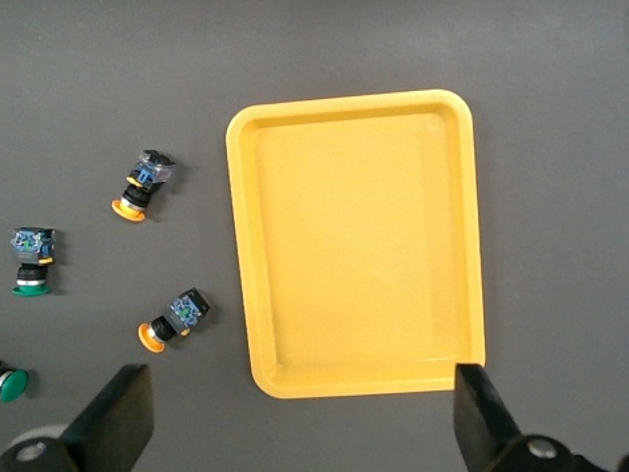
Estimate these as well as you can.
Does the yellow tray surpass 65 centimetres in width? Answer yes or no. no
